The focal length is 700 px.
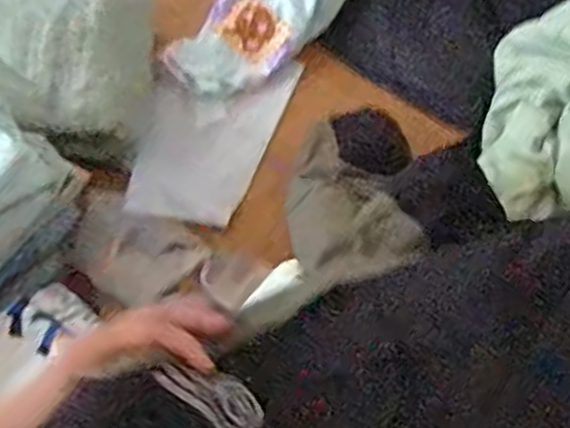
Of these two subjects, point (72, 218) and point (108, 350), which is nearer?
point (108, 350)

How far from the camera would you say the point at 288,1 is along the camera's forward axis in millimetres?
1000

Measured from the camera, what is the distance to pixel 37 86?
91.6 centimetres

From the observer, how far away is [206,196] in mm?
983

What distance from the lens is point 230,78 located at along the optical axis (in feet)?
3.312

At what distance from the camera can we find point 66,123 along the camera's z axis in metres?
0.905

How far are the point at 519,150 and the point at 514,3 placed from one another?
34.3 centimetres

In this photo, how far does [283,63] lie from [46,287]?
16.81 inches

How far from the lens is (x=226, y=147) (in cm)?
100.0

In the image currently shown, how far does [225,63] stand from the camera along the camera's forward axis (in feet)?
3.319

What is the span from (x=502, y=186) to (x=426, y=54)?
307 millimetres

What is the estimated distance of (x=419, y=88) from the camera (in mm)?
999

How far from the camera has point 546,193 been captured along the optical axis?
737mm

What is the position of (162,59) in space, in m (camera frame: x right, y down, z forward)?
(-0.152, -0.206, 1.003)

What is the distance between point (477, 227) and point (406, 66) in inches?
18.17

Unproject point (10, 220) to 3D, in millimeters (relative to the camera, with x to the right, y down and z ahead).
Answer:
(-272, 9, 800)

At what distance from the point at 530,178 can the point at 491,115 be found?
131 mm

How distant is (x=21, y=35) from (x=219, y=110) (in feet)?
0.811

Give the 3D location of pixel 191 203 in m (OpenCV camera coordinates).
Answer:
(-0.114, -0.012, 0.972)
